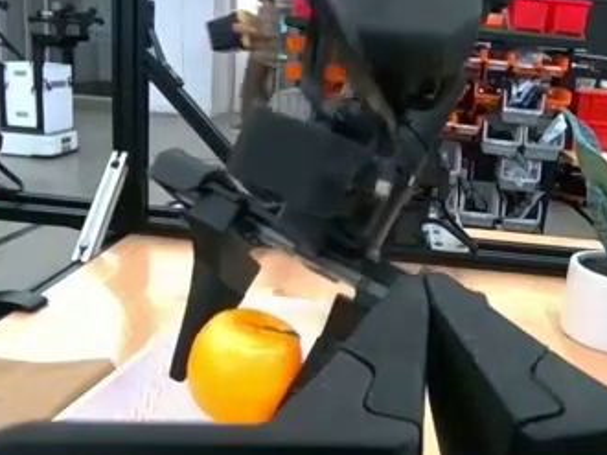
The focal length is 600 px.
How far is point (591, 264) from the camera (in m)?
0.607
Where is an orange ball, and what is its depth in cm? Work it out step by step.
Pixel: (247, 352)
Edge pixels: (188, 365), (300, 365)
Apparent size = 300 - 188 = 112 px
Physical size ≈ 5.0 cm
Distance from the camera = focal length · physical size / apparent size = 600 · 5.0 / 112 = 26.8 cm
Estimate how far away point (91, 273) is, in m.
0.636
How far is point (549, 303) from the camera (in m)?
0.664
